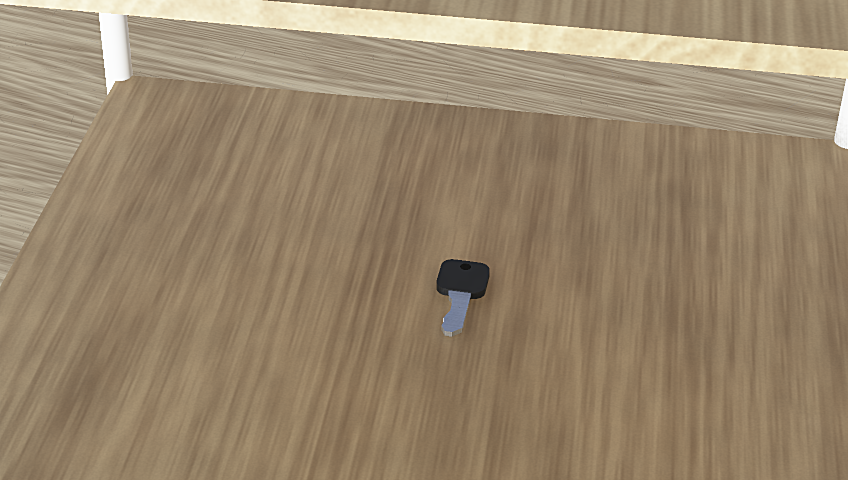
how far away is the key near [460, 290] from the camera in this shot
Measure in inches. Just the number.

23.7

How far is the surface at [595, 106] from where the picture was taken? Measure in inches. Just the number.

108.6

Length of the straight line joining the surface at [613, 36] and the surface at [633, 65]? Measure in inches. Just the number.

101.1

How much distance separates the camera from the surface at [281, 321]? Measure in inches. Just the number.

23.2

